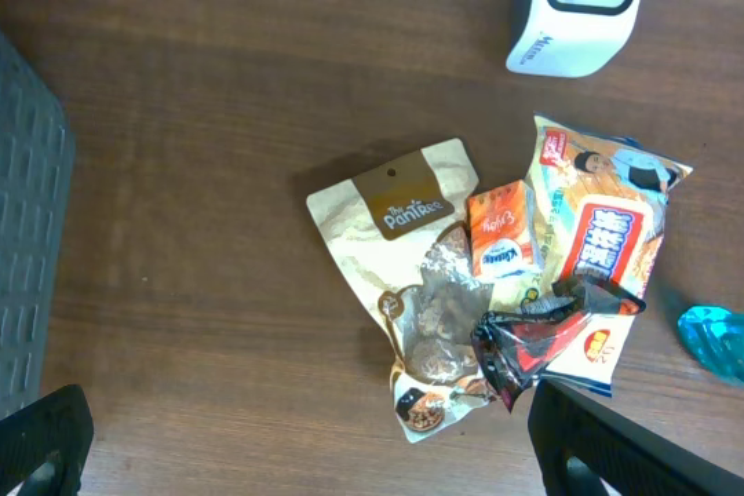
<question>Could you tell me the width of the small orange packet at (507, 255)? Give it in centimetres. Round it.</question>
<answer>5 centimetres, roughly.</answer>
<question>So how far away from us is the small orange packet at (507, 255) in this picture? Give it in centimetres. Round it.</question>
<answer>The camera is 35 centimetres from the small orange packet at (507, 255).</answer>
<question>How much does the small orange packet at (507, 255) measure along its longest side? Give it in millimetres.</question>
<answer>It's about 74 millimetres long.</answer>
